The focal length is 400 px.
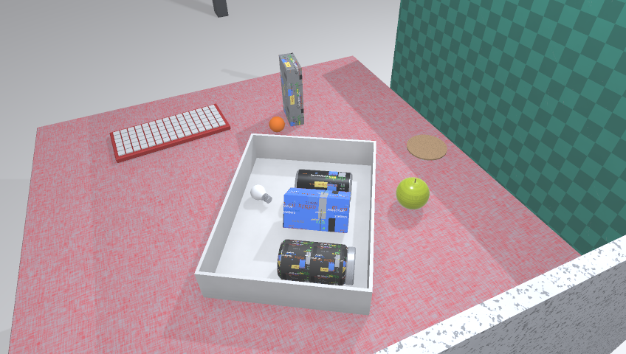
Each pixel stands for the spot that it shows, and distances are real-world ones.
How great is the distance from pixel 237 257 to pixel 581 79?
822 mm

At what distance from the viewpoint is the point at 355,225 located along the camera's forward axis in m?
0.841

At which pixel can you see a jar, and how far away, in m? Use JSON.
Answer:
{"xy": [316, 262], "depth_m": 0.694}

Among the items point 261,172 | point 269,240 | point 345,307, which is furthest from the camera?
point 261,172

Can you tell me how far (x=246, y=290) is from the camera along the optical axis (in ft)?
2.268

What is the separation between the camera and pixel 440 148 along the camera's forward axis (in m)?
1.020

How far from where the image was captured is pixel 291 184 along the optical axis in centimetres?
93.8

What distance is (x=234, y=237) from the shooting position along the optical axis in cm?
82.4

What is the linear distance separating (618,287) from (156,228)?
0.784 m

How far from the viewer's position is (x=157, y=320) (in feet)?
2.287

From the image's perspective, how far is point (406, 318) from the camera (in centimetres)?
68.9

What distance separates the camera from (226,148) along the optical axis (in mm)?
1047

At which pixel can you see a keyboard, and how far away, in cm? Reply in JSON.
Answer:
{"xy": [167, 132], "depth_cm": 108.2}

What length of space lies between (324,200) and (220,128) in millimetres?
457

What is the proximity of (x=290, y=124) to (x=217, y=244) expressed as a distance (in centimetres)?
45.4

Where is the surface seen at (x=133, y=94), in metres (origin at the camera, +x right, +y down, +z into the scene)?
(-1.172, -0.539, 2.614)

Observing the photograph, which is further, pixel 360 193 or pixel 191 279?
pixel 360 193

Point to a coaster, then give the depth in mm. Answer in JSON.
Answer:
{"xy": [427, 147], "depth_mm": 1023}

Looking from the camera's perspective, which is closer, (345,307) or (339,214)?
(345,307)

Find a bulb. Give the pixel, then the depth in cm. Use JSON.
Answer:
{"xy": [260, 194], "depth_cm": 87.8}

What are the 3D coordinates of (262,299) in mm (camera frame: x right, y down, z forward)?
(-89, 217, 707)
